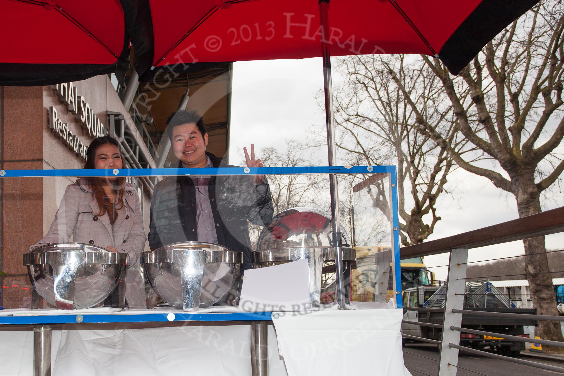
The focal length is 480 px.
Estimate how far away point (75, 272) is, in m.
1.550
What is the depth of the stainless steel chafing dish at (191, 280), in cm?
153.6
